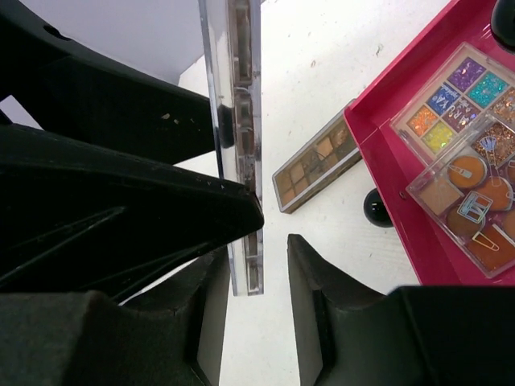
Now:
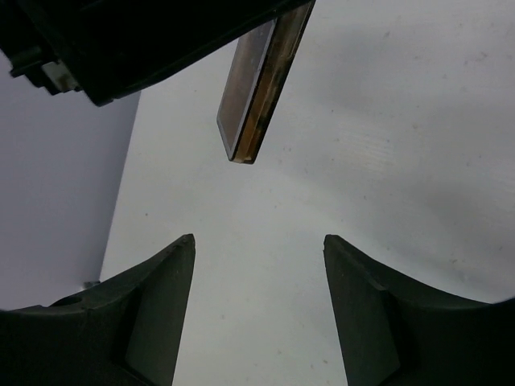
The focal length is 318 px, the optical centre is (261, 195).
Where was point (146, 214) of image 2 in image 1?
hidden
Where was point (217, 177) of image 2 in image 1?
hidden
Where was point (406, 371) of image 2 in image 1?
on the gripper
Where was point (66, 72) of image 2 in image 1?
moved
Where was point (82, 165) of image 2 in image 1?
hidden
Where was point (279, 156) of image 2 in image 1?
hidden
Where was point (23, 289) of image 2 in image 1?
out of view
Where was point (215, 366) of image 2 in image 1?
out of view
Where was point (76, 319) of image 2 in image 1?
on the gripper
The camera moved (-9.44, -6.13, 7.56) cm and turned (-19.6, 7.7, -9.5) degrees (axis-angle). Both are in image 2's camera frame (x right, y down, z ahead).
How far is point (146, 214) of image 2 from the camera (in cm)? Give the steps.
Same point in image 1: hidden, so can't triangulate
Estimated depth ≈ 49.6 cm
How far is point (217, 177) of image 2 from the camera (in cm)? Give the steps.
Same point in image 1: hidden, so can't triangulate
Estimated depth ≈ 38.5 cm
